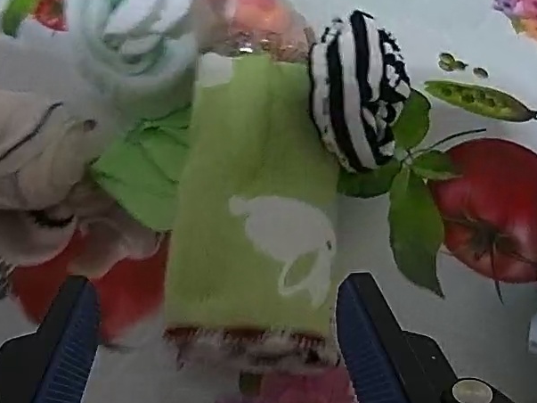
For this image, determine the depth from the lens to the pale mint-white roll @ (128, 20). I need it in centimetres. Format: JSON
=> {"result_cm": 19.4}
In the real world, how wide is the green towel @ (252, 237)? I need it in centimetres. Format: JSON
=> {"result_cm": 5.3}
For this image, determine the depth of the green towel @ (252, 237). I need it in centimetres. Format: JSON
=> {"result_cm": 16.4}
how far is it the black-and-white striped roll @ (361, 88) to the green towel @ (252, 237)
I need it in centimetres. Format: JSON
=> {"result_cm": 5.8}
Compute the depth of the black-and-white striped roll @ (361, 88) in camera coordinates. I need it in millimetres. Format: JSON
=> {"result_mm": 168}
